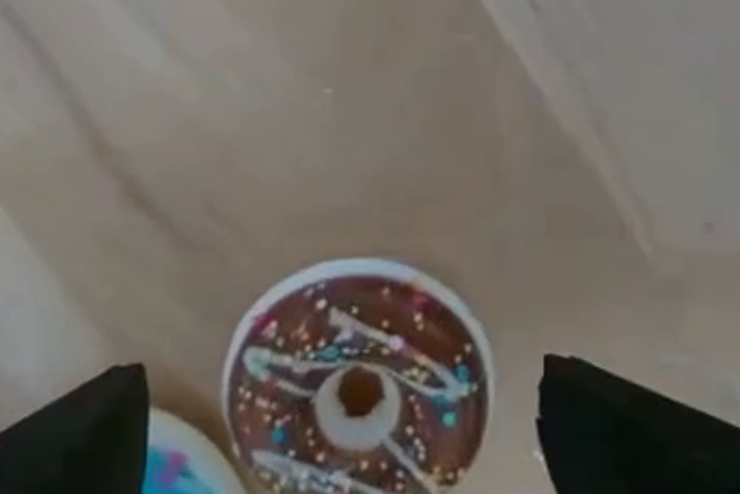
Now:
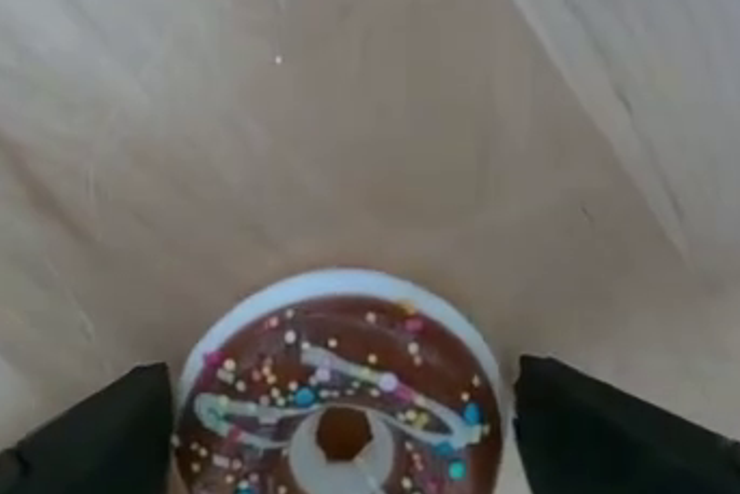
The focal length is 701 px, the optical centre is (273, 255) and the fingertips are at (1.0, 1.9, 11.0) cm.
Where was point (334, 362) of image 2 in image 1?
[356, 325]
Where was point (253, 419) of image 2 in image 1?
[288, 369]
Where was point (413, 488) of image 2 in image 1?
[414, 434]
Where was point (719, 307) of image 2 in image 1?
[679, 304]
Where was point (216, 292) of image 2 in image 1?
[266, 270]
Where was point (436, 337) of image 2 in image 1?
[436, 310]
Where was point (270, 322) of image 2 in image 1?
[307, 292]
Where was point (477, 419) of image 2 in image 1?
[467, 378]
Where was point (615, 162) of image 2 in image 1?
[595, 177]
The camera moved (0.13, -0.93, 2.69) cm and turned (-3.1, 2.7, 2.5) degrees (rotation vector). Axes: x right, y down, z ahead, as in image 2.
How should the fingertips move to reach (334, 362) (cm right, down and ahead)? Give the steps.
Same point in image 1: (356, 325)
Lens distortion: small
Without the rotation = (356, 325) rotated by (3.1, -2.7, -2.5) degrees = (325, 284)
Parallax in y = 284 - 362 = -78 px
Pixels from centre = 284 - 255 = 29 px
Depth = (focal length · move down - pixels from centre · move ahead) / parallax = (701 · (-0.93) - 29 · 2.69) / (-78) = (-651.93 - 78.01) / (-78) = -729.94 / (-78) = 9.4 cm
Right of the camera = (x - centre x) · depth / focal length = (334 - 273) · 9.4 / 701 = 0.8 cm
Down from the camera = (y - centre y) · depth / focal length = (362 - 255) · 9.4 / 701 = 1.4 cm
Offset = (right, down, depth) - fingertips = (0.8, 1.4, 9.4) - (1.0, 1.9, 11.0) = (-0.2, -0.5, -1.6) cm
Would the fingertips close on that exact spot? yes
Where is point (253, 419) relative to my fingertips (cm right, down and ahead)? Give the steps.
Same point in image 1: (288, 369)
Lens distortion: small
Without the rotation = (288, 369) rotated by (3.1, -2.7, -2.5) degrees = (259, 330)
Parallax in y = 330 - 419 = -89 px
Pixels from centre = 330 - 255 = 75 px
Depth = (focal length · move down - pixels from centre · move ahead) / parallax = (701 · (-0.93) - 75 · 2.69) / (-89) = (-651.93 - 201.75) / (-89) = -853.68 / (-89) = 9.6 cm
Right of the camera = (x - centre x) · depth / focal length = (253 - 273) · 9.6 / 701 = -0.3 cm
Down from the camera = (y - centre y) · depth / focal length = (419 - 255) · 9.6 / 701 = 2.2 cm
Offset = (right, down, depth) - fingertips = (-0.3, 2.2, 9.6) - (1.0, 1.9, 11.0) = (-1.3, 0.3, -1.4) cm
Would the fingertips close on that exact spot? yes
